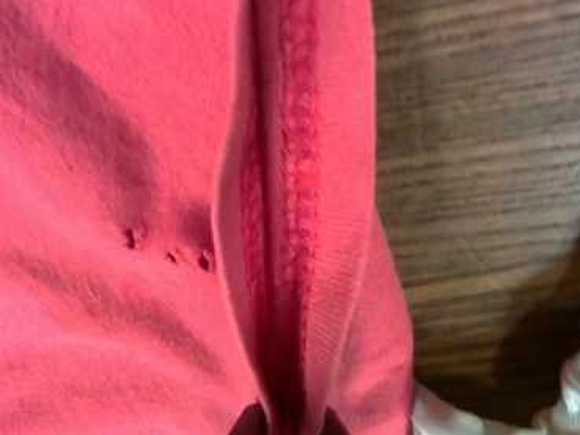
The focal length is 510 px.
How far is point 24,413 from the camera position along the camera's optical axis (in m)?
0.116

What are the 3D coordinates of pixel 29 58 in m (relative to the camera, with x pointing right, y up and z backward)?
(-0.040, 0.024, -0.080)

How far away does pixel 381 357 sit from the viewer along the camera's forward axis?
94mm

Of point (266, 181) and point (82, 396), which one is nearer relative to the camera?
point (266, 181)

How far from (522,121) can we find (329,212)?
33 mm

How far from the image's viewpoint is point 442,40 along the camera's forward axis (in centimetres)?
7.4

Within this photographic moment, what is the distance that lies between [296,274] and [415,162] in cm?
2.7

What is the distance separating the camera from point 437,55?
7.5cm

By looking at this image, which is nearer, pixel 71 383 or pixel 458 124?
pixel 458 124

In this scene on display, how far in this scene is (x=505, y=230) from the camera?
0.086 m

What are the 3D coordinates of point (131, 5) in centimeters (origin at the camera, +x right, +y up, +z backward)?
(-2.3, 3.0, -7.5)

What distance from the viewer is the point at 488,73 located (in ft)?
0.248

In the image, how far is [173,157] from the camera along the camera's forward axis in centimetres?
8.4

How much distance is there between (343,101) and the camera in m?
0.076

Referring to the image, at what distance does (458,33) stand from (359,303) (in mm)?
46

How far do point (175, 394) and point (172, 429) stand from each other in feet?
0.035

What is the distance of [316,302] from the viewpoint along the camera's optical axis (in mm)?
87

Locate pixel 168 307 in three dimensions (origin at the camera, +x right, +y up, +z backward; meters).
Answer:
(-0.023, -0.017, -0.096)

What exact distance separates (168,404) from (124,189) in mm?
49

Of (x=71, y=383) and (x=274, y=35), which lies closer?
(x=274, y=35)
